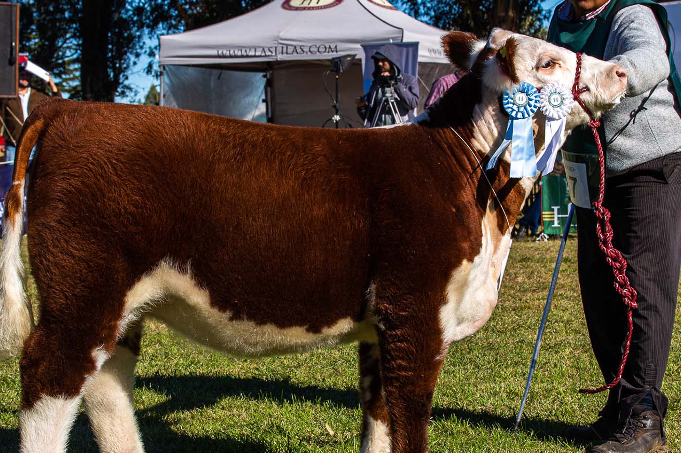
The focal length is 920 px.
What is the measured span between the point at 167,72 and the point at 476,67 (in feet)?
54.9

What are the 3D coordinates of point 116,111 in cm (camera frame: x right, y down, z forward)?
(-86, -44, 348)

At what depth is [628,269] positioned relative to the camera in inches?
172

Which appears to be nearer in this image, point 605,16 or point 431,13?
point 605,16

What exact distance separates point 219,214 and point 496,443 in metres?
1.94

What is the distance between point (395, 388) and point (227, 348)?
26.3 inches

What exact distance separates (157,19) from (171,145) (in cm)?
2995

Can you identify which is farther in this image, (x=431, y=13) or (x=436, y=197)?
(x=431, y=13)

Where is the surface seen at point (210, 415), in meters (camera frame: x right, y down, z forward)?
(-0.71, 1.03, 5.00)

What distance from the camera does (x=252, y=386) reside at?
18.2ft

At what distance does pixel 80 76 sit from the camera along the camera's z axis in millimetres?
30832

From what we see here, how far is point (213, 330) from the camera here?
3.48 meters

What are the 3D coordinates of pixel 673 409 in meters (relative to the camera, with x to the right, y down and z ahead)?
(1.77, 0.98, 4.91)

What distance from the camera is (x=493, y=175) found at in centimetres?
367

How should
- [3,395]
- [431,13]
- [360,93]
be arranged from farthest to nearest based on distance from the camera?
[431,13]
[360,93]
[3,395]

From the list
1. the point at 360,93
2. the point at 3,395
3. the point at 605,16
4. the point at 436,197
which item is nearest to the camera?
the point at 436,197

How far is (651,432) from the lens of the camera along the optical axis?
4332mm

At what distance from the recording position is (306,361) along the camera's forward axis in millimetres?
6105

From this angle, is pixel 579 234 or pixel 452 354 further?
pixel 452 354

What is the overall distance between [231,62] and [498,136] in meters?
13.3

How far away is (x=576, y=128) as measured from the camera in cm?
426

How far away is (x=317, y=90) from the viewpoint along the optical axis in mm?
19691

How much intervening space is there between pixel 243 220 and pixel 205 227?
0.14 metres
